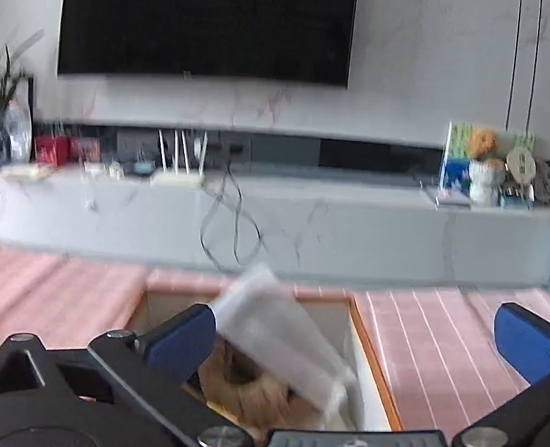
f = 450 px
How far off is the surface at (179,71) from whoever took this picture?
Approximately 1.60 metres

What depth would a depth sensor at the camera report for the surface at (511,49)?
Approximately 1.53 metres

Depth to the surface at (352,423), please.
Approximately 0.39 metres

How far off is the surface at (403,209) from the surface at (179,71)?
Approximately 0.97 metres

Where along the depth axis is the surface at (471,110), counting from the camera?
Approximately 1.63 metres

